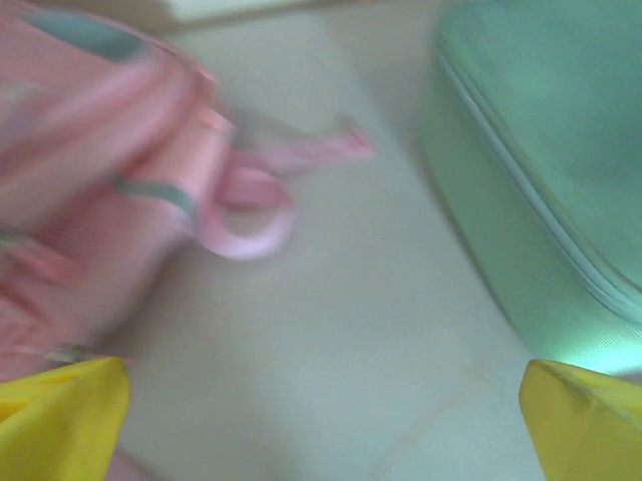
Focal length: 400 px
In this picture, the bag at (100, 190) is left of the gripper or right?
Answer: Left.
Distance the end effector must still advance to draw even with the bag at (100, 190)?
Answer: Roughly 14.3 cm.
